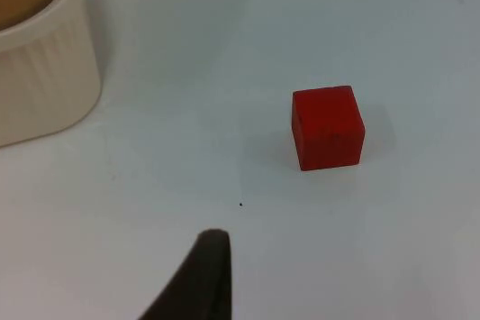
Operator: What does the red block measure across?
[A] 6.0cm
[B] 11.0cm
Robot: A
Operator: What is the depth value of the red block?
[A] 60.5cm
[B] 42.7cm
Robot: B
